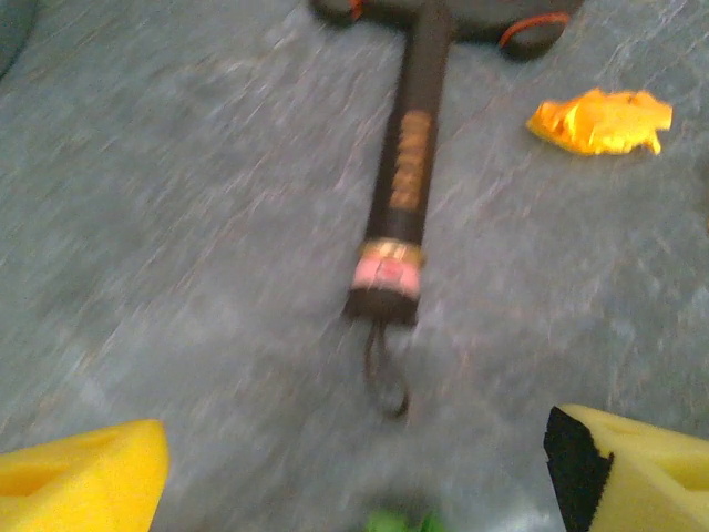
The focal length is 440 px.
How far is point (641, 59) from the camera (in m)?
0.21
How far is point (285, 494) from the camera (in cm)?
18.7
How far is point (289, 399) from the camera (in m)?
0.19
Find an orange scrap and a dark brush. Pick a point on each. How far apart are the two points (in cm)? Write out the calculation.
Orange scrap: at (602, 120), depth ≈ 18.4 cm
Dark brush: at (404, 166), depth ≈ 18.1 cm
Difference across the image ≈ 8.7 cm
Depth difference = 18.4 − 18.1 = 0.3 cm
Distance = √(difference across the image² + depth difference²) = √(8.7² + 0.3²) = 8.7 cm
